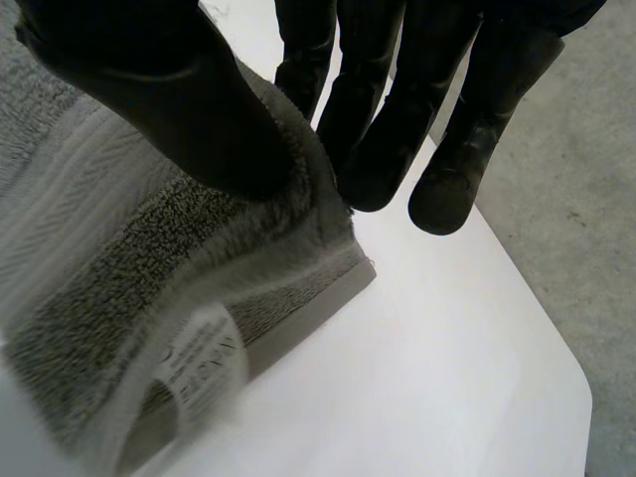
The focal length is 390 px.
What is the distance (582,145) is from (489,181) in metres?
0.129

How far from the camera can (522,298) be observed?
0.561 metres

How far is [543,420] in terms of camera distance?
436 mm

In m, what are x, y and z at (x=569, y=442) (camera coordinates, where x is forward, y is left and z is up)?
(0.458, -0.302, -0.245)

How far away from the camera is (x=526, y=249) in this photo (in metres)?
0.600

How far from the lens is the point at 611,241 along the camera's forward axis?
0.531 meters

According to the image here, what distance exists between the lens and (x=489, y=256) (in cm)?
56.3

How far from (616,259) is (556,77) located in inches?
10.35

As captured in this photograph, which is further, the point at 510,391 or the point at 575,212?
the point at 575,212

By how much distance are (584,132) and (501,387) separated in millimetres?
360

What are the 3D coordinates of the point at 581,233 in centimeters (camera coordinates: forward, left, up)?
(55.0, -37.9, 0.3)

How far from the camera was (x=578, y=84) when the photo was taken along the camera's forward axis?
513mm

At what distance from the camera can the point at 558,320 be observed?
23.41 inches

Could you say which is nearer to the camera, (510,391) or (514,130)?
(510,391)

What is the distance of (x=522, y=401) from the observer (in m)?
0.421

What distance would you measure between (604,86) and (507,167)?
150 millimetres

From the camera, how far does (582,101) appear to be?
0.515 metres

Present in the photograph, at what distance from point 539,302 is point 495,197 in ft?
0.583

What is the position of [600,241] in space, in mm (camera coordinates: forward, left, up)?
(539, -397, -9)

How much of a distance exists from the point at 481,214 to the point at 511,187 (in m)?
0.060
